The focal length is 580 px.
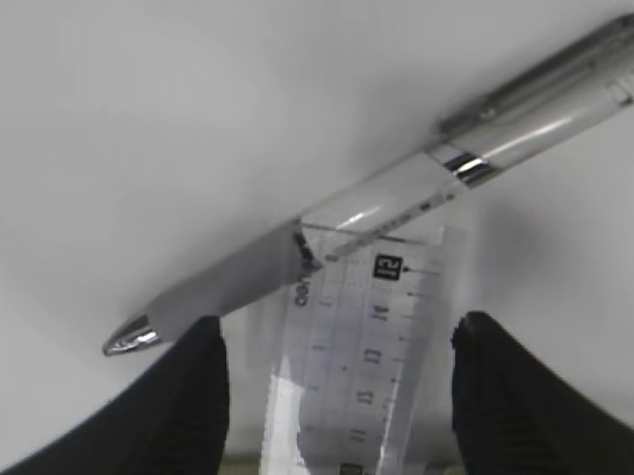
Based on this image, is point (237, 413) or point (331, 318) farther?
point (237, 413)

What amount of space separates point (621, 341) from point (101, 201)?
0.120 meters

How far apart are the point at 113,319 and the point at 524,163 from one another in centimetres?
10.1

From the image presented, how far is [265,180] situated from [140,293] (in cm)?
4.2

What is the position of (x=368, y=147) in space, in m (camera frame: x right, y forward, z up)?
(0.011, 0.123, 0.019)

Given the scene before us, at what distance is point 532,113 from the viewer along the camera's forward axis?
113 millimetres

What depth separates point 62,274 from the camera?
142mm

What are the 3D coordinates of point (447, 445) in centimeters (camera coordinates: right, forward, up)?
(3.1, 14.1, -5.0)

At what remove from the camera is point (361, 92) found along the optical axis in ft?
0.394

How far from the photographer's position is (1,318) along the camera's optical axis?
14.8 centimetres

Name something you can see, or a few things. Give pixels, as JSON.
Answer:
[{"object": "clear pen", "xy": [435, 176]}]

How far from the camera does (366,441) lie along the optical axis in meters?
0.126

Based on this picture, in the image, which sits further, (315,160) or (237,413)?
(237,413)

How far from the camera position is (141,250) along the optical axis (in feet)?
0.451

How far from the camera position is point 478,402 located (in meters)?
0.101

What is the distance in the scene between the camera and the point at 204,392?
0.102 metres

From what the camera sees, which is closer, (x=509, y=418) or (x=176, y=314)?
(x=509, y=418)

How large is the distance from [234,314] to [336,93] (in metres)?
0.056
